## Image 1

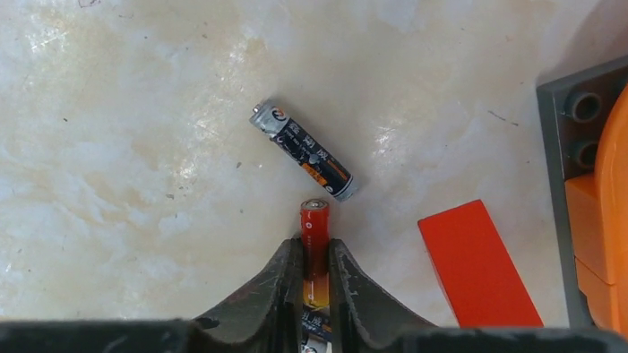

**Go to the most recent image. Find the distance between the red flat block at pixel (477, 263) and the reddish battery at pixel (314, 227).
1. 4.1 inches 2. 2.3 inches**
2. 2.3 inches

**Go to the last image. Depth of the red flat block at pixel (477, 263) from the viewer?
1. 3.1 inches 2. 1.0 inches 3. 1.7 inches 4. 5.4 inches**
4. 5.4 inches

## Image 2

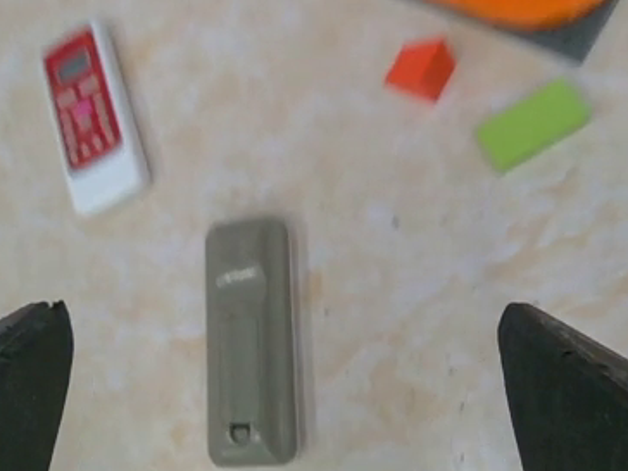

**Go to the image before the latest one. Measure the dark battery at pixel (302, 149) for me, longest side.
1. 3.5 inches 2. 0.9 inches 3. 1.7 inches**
3. 1.7 inches

